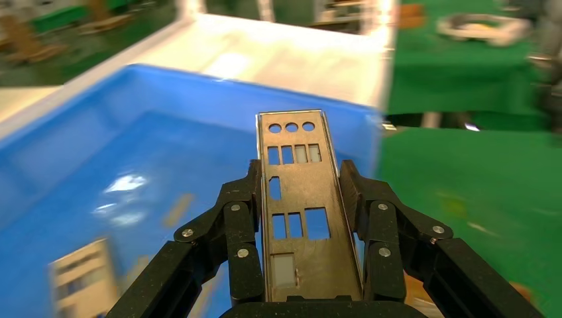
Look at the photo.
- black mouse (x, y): Not in view.
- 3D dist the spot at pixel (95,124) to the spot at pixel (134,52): 284 millimetres.
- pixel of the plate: (296,199)
